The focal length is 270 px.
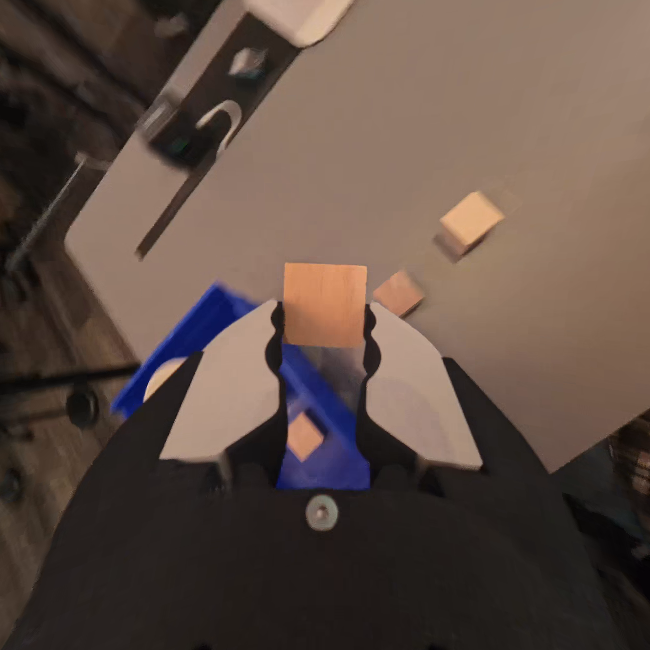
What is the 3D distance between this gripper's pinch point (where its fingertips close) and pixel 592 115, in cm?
36.1

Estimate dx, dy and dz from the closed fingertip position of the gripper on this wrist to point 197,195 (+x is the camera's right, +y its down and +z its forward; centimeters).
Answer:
(-19.8, -19.2, 28.1)

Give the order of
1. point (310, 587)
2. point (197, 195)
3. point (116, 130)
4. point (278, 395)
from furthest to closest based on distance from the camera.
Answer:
point (116, 130) > point (197, 195) > point (278, 395) > point (310, 587)

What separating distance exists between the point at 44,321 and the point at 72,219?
2.146ft

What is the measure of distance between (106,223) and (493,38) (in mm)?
619

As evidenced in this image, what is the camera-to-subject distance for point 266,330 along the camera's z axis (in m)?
0.102

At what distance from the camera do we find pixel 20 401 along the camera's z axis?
5.750 ft

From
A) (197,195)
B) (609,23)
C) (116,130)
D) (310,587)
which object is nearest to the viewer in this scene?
(310,587)

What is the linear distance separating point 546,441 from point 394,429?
12.28 inches

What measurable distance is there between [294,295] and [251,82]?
0.444 m

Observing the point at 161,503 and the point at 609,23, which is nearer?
the point at 161,503

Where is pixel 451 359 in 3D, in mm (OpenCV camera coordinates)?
(43, 12, 92)

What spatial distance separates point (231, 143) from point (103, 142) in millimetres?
1791

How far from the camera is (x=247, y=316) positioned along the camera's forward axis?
0.111 m

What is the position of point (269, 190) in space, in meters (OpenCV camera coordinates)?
(-0.078, -0.191, 0.385)

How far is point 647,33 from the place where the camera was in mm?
263

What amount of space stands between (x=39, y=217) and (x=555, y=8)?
98.11 inches

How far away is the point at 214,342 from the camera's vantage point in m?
0.096

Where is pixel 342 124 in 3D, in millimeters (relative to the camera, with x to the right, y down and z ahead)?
(23, -260, 354)

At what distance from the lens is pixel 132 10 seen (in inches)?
59.37

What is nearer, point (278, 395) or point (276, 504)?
point (276, 504)

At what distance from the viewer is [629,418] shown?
259 millimetres

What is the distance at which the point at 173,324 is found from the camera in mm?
433

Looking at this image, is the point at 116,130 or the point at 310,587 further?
the point at 116,130

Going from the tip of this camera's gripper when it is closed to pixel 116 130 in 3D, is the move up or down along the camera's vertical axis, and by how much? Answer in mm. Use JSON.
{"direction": "up", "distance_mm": 1057}

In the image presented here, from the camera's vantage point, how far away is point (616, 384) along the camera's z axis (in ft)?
0.863

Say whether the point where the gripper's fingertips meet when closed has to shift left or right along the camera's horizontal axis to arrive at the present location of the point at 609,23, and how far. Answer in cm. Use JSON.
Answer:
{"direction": "right", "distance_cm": 28.5}
